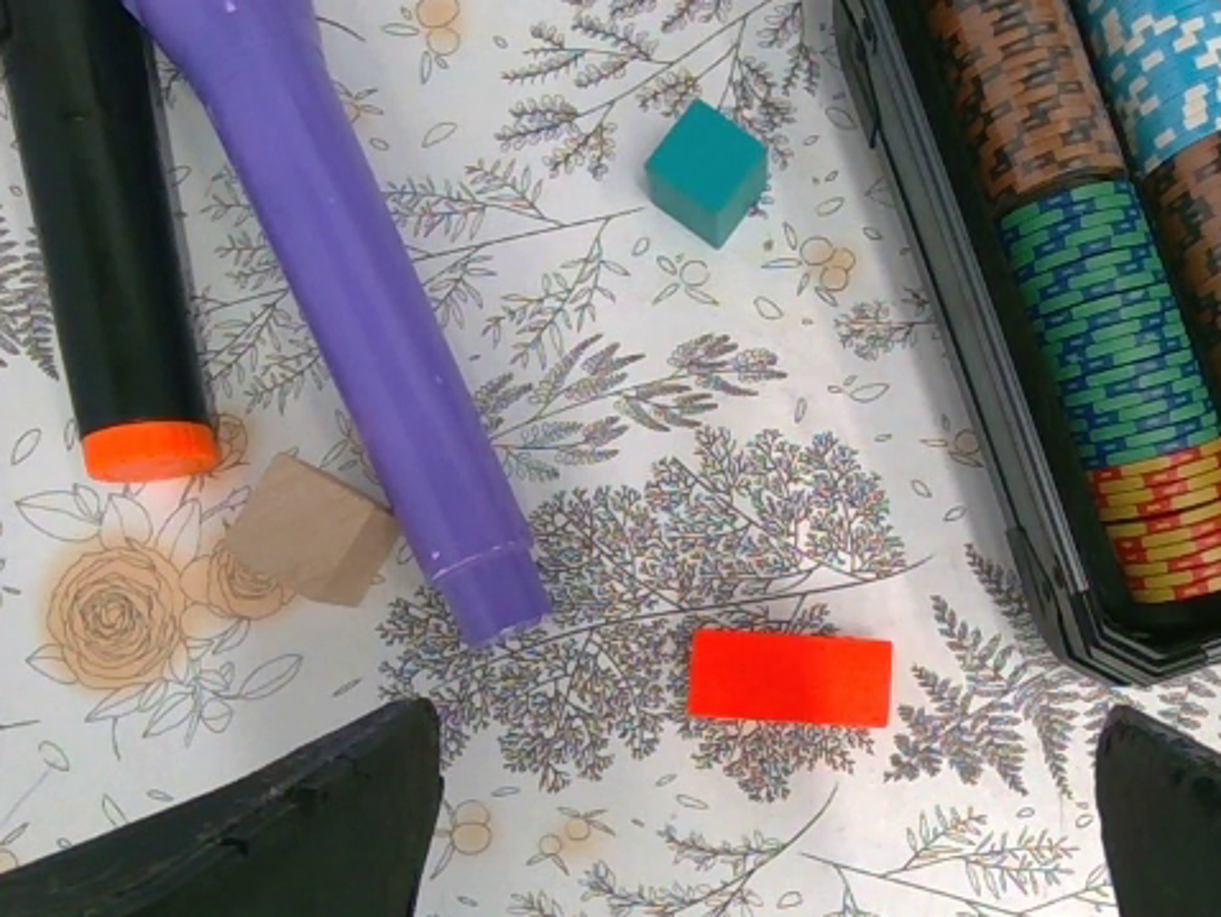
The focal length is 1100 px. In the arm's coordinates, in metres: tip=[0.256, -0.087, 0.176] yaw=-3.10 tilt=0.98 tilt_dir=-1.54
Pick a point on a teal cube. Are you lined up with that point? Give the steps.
Teal cube: pixel (711, 159)
Where the gripper would land if it went straight down: (754, 715)
Error right in the image ≈ -0.013 m
Error up in the image ≈ 0.152 m
Image right, in the arm's axes = (cos(yaw), sin(yaw)) = (cos(-3.10), sin(-3.10)) = (-0.999, -0.042)
Image up, in the arm's axes = (-sin(yaw), cos(yaw)) = (0.042, -0.999)
Move = error right · image right + error up · image up = -0.013 · (-0.999, -0.042) + 0.152 · (0.042, -0.999) = (0.019, -0.151) m
New position = tip + move = (0.256, -0.087) + (0.019, -0.151) = (0.275, -0.238) m
Length of the move = √(0.019² + (-0.151)²) = 0.152 m
Lined up (within 0.02 m)? 0.152 ≥ 0.02, so no
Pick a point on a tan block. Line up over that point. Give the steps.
Tan block: pixel (312, 535)
Where the gripper would land if it went straight down: (754, 715)
Error right in the image ≈ -0.115 m
Error up in the image ≈ 0.047 m
Image right, in the arm's axes = (cos(yaw), sin(yaw)) = (cos(-3.10), sin(-3.10)) = (-0.999, -0.042)
Image up, in the arm's axes = (-sin(yaw), cos(yaw)) = (0.042, -0.999)
Move = error right · image right + error up · image up = -0.115 · (-0.999, -0.042) + 0.047 · (0.042, -0.999) = (0.117, -0.042) m
New position = tip + move = (0.256, -0.087) + (0.117, -0.042) = (0.373, -0.129) m
Length of the move = √(0.117² + (-0.042)²) = 0.124 m
Lined up before moving (within 0.02 m)? 0.124 ≥ 0.02, so no
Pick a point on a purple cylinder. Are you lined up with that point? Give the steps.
Purple cylinder: pixel (223, 11)
Where the gripper would land if it went straight down: (754, 715)
Error right in the image ≈ -0.141 m
Error up in the image ≈ 0.183 m
Image right, in the arm's axes = (cos(yaw), sin(yaw)) = (cos(-3.10), sin(-3.10)) = (-0.999, -0.042)
Image up, in the arm's axes = (-sin(yaw), cos(yaw)) = (0.042, -0.999)
Move = error right · image right + error up · image up = -0.141 · (-0.999, -0.042) + 0.183 · (0.042, -0.999) = (0.149, -0.177) m
New position = tip + move = (0.256, -0.087) + (0.149, -0.177) = (0.405, -0.264) m
Length of the move = √(0.149² + (-0.177)²) = 0.231 m
Lined up (within 0.02 m)? 0.231 ≥ 0.02, so no
